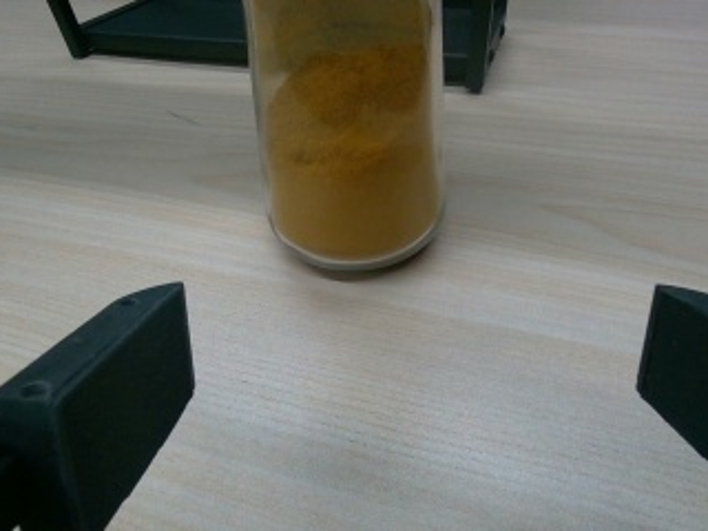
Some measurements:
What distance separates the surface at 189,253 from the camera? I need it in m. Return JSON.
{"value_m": 0.26}

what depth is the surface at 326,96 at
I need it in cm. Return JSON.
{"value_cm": 19}

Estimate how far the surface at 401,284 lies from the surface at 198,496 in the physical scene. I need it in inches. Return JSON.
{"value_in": 5}

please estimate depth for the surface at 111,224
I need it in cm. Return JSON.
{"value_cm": 28}

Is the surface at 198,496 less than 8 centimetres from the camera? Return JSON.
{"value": false}

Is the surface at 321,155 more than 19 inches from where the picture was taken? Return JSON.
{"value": false}

